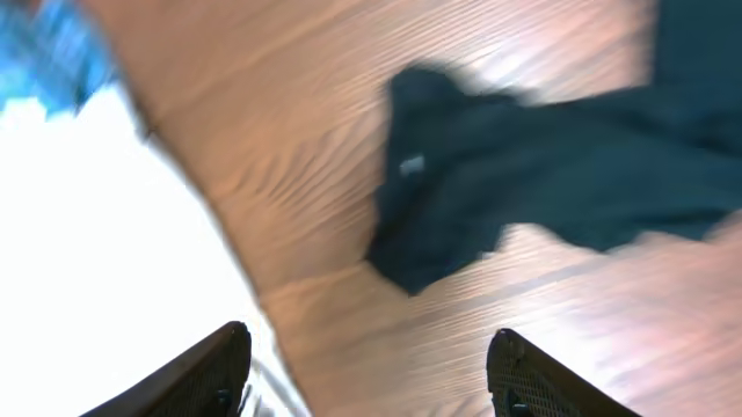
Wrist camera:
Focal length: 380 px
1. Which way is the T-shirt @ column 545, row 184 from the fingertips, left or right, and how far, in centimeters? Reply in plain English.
The lateral move that lines the hand up with the T-shirt @ column 545, row 184 is 14.2 centimeters right.
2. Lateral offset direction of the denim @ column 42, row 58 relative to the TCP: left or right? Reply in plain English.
Compared with the jaws, the denim @ column 42, row 58 is off to the left.
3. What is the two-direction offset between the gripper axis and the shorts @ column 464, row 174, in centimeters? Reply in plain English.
To center the shorts @ column 464, row 174 on the tool axis, the gripper moves 7.8 centimeters right and 4.2 centimeters down.
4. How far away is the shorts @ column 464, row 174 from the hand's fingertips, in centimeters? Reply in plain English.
The gap from the gripper tips to the shorts @ column 464, row 174 is around 24.7 centimeters.
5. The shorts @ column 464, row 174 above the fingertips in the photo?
Yes.
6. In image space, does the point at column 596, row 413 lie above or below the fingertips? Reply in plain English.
In the image, the point at column 596, row 413 is below the fingertips.
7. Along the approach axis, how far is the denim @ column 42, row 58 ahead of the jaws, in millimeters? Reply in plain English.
The remaining forward travel before the fingers are even with the denim @ column 42, row 58 is 300 millimeters.
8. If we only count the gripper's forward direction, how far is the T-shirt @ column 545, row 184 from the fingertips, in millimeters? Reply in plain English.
The fingertips would draw even with the T-shirt @ column 545, row 184 after a forward move of 216 millimeters.
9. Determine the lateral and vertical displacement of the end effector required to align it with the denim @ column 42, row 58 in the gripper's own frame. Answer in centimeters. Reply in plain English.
The in-plane displacement from the gripper axis to the denim @ column 42, row 58 amounts to 30.6 centimeters left and 4.6 centimeters up.
